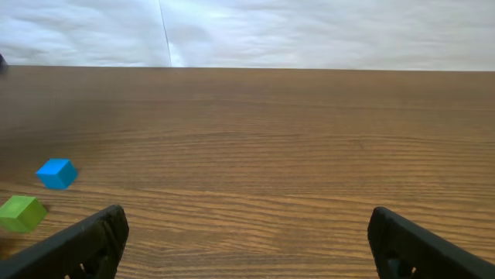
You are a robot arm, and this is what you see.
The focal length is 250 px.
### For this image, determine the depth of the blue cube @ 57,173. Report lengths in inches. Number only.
11.8

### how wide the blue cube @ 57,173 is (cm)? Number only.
4.0

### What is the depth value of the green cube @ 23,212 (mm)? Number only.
252

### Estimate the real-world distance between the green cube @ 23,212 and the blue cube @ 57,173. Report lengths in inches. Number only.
2.3

